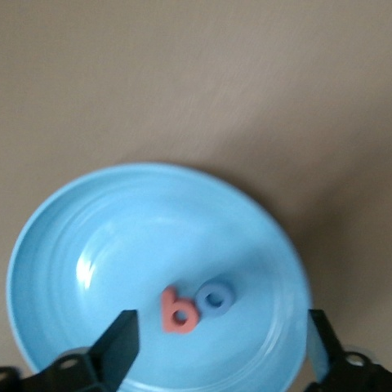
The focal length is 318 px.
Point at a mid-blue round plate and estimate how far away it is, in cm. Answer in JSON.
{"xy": [78, 237], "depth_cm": 21.1}
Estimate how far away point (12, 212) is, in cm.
22.1
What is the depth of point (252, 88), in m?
0.196
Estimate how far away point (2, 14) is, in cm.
19.5
